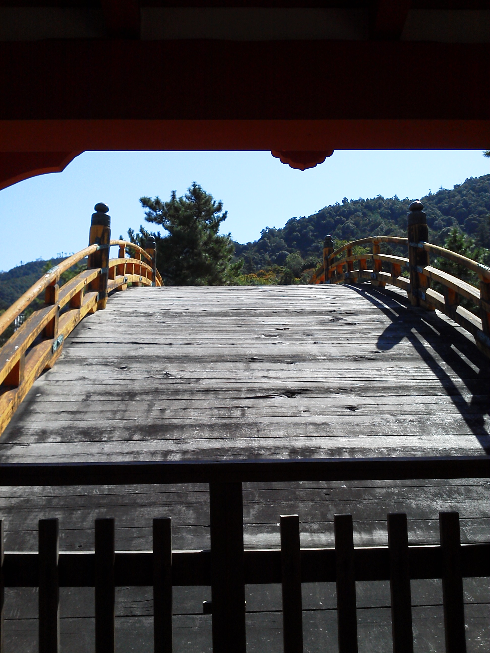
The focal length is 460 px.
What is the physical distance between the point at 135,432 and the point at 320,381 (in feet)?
4.49

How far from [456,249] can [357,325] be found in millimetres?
14444

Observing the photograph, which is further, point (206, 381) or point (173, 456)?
point (206, 381)

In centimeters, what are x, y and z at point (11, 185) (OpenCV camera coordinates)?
(-113, -69, 223)

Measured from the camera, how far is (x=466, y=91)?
1952mm

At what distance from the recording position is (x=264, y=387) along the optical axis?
3223 millimetres

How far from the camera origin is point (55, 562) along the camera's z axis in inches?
45.5

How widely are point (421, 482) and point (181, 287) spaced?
18.6 ft

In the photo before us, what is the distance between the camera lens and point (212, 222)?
2480cm

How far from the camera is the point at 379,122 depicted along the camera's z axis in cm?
194

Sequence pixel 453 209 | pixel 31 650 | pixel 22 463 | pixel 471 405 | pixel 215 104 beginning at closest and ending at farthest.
1. pixel 22 463
2. pixel 31 650
3. pixel 215 104
4. pixel 471 405
5. pixel 453 209

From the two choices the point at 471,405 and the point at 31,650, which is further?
the point at 471,405

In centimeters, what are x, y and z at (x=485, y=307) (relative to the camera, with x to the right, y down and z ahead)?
(190, -15, 363)

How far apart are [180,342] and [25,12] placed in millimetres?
2619

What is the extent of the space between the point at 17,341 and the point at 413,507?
250 cm

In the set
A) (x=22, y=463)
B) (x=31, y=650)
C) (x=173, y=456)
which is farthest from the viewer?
(x=173, y=456)

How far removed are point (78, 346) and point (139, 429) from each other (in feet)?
4.80

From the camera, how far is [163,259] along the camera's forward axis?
71.0ft

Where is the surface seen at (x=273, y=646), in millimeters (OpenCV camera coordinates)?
(93, 1028, 1478)

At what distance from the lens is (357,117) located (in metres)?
1.92

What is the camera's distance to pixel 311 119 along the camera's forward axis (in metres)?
1.92

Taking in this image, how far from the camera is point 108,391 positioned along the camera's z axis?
3143 millimetres

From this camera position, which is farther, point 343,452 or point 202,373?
point 202,373
